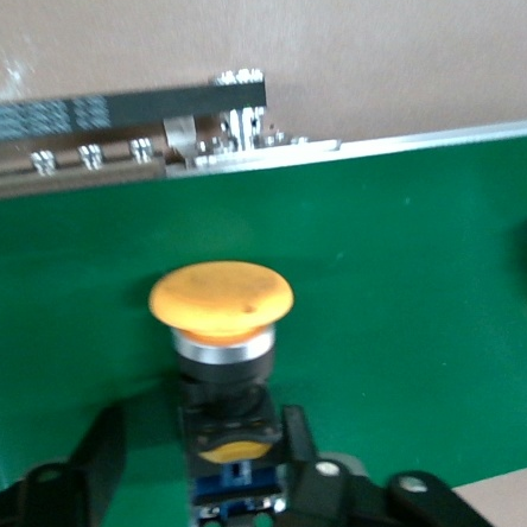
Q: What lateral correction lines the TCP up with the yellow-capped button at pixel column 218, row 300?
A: 0.7 cm to the right
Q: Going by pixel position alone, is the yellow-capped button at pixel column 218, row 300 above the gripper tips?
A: yes
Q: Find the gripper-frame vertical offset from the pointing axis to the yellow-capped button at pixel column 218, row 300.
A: 5.3 cm up
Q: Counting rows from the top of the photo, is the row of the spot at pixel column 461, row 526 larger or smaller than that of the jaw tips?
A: larger
